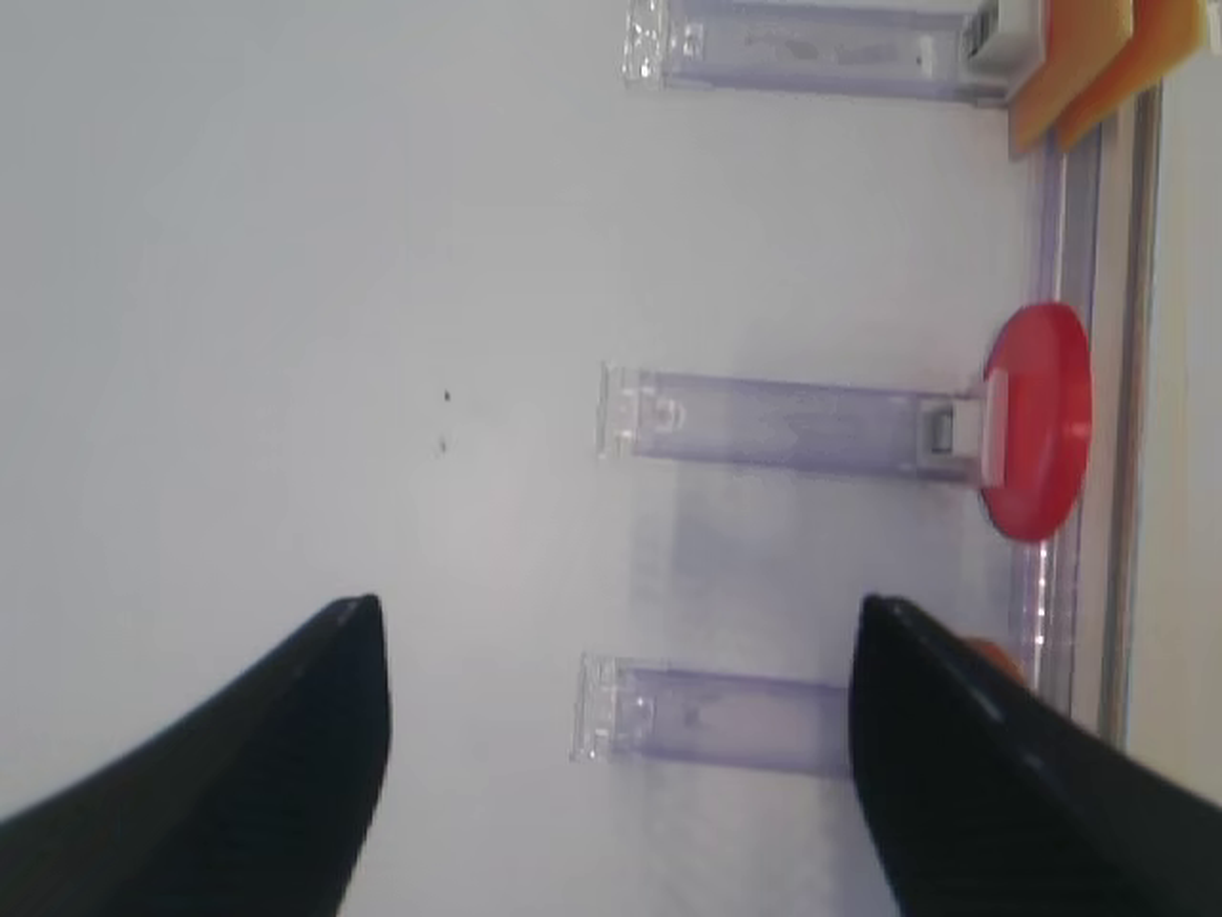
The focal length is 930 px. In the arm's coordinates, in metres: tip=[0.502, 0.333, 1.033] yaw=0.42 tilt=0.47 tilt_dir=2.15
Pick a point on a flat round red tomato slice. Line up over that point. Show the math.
Flat round red tomato slice: pixel (1037, 421)
Going straight down, the gripper lands at: (659, 540)
Gap right in the picture ≈ 0.123 m
Gap up in the picture ≈ 0.042 m
Picture right, in the arm's axes = (cos(yaw), sin(yaw)) = (cos(0.42), sin(0.42)) = (0.913, 0.408)
Picture up, in the arm's axes = (-sin(yaw), cos(yaw)) = (-0.408, 0.913)
Move = gap right × picture right + gap up × picture up = 0.123 × (0.913, 0.408) + 0.042 × (-0.408, 0.913) = (0.095, 0.089) m
Goal = tip + move = (0.502, 0.333) + (0.095, 0.089) = (0.597, 0.422) m
Length of the move = √(0.095² + 0.089²) = 0.130 m
Already lined up (within 0.02 m)? 0.130 ≥ 0.02, so no
